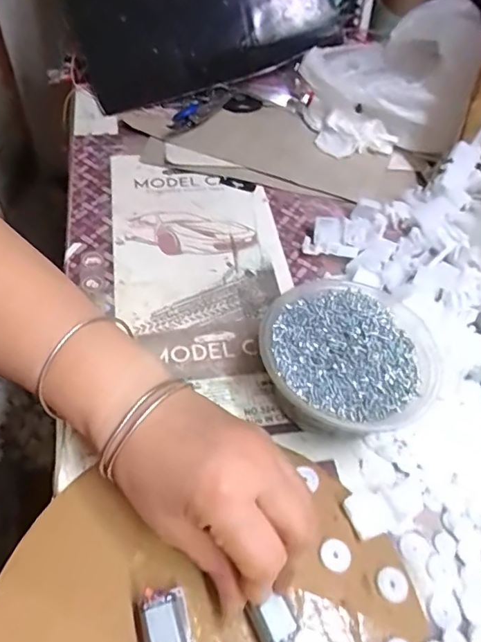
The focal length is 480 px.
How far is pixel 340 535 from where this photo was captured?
0.962 feet

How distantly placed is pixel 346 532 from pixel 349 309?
5.41 inches

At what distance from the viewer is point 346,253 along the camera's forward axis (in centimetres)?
41.3

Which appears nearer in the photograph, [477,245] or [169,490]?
[169,490]

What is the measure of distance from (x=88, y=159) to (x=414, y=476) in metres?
0.40

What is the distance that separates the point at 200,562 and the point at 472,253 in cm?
31.9

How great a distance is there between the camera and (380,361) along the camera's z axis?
314 mm

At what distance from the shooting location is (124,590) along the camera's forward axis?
0.26m

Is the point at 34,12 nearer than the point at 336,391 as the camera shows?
No

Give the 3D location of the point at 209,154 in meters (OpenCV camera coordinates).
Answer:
(-0.032, -0.170, 0.487)

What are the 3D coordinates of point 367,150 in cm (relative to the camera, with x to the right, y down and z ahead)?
(13.4, -18.0, 51.0)

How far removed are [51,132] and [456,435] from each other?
1161 millimetres

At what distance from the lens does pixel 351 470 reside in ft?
1.04

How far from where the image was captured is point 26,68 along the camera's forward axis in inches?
42.44

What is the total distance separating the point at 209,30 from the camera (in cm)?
54.1

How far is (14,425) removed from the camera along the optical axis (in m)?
0.89

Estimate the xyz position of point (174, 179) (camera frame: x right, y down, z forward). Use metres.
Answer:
(-0.064, -0.139, 0.466)

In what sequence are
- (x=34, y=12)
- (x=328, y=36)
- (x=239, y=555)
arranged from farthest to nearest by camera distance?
1. (x=34, y=12)
2. (x=328, y=36)
3. (x=239, y=555)

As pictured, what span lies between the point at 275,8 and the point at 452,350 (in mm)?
423

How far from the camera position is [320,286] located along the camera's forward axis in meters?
0.34

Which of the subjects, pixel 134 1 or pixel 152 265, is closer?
pixel 152 265

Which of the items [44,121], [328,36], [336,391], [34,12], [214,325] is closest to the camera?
[336,391]

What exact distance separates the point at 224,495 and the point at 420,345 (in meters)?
0.18
